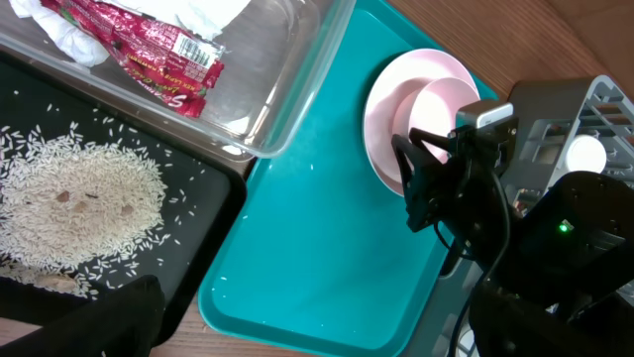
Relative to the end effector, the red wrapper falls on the left.
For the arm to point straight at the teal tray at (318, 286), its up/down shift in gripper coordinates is 22.3 centimeters down.
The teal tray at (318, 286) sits 32.0 centimeters from the gripper's fingertips.
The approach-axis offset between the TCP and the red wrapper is 21.8 centimeters.
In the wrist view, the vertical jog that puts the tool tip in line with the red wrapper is 4.3 centimeters up.
